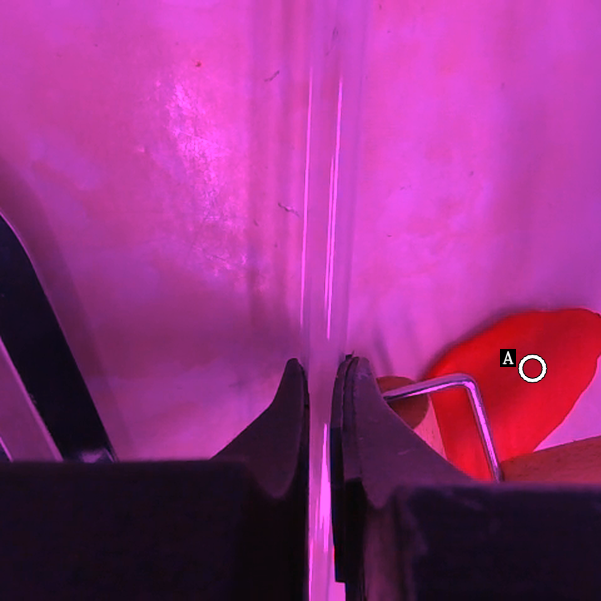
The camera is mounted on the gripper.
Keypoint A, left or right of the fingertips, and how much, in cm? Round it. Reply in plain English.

8 cm right to line up with keypoint A.

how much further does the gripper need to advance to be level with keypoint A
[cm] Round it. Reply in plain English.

Around 4 cm forward.

